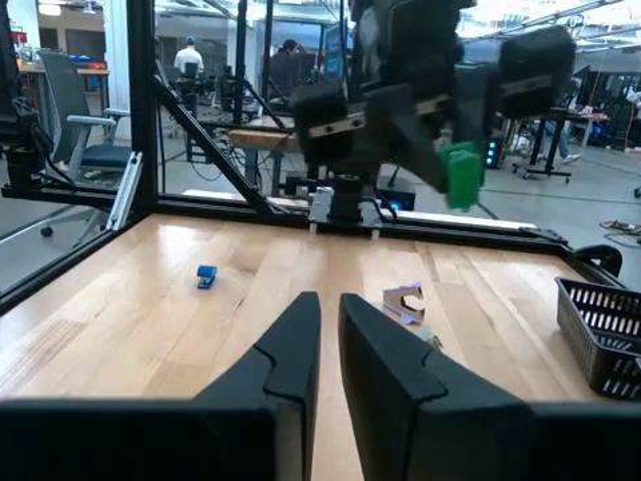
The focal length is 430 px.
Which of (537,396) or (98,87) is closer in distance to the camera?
(537,396)

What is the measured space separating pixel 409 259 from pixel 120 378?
1.487 ft

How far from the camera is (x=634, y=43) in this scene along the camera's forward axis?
4502 millimetres

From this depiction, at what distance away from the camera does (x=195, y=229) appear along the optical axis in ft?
2.344

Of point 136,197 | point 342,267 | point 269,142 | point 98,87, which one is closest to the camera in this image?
point 342,267

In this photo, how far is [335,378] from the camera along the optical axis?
1.258ft

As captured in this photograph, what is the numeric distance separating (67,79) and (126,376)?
102.14 inches

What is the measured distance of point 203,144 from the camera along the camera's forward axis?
0.738 metres

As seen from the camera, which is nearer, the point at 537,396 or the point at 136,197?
the point at 537,396

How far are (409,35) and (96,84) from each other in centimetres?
441.6

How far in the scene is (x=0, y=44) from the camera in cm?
68.4

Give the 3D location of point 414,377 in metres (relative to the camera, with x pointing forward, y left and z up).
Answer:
(0.066, -0.014, -0.021)

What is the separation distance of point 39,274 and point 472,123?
0.499 meters

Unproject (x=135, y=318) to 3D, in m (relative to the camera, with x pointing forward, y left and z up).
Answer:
(0.439, 0.193, -0.082)

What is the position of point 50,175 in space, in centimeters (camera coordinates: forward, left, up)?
(80.8, 52.9, 12.7)

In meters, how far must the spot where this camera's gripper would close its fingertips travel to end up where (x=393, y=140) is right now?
0.216

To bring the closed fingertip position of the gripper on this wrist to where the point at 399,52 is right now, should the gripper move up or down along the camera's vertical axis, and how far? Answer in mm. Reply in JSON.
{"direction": "up", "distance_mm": 145}

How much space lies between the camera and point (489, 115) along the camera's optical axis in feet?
0.933

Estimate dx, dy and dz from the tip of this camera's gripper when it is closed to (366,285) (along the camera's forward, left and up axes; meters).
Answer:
(0.467, -0.056, -0.040)

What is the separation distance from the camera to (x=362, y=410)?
8.6 centimetres

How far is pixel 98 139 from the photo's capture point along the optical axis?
2643 millimetres

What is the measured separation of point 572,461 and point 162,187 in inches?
33.15

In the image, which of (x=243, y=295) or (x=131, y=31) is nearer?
(x=243, y=295)

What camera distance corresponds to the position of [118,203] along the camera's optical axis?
695 mm

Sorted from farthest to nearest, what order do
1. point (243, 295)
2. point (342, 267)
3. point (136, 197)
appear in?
1. point (136, 197)
2. point (342, 267)
3. point (243, 295)

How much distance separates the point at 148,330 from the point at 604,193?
17.712 ft

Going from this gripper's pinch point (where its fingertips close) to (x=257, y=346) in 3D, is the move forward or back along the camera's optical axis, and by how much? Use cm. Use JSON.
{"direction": "back", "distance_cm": 3.5}
